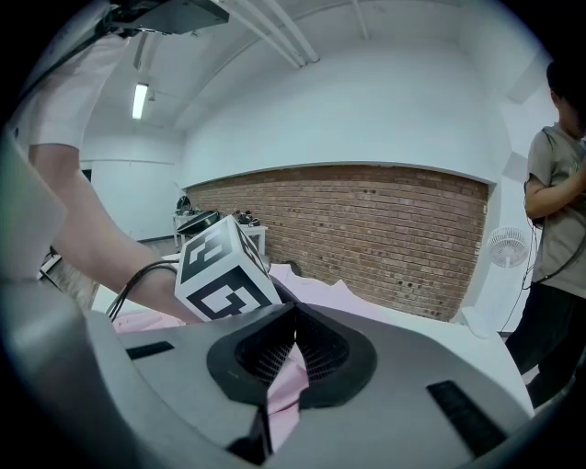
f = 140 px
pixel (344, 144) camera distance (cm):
102.4
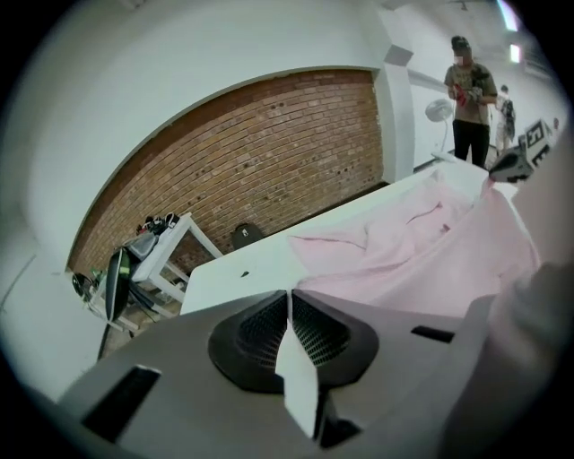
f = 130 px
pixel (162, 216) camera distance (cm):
99.8
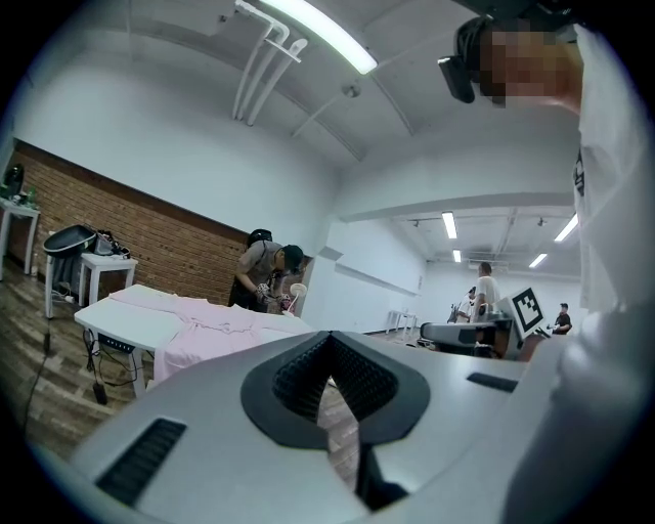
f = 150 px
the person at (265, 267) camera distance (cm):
137.1
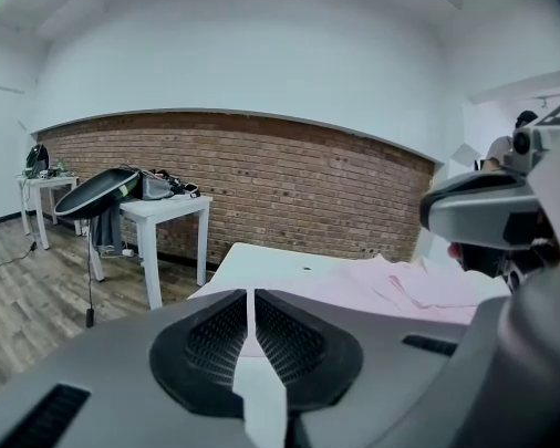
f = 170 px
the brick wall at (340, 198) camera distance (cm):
138.7
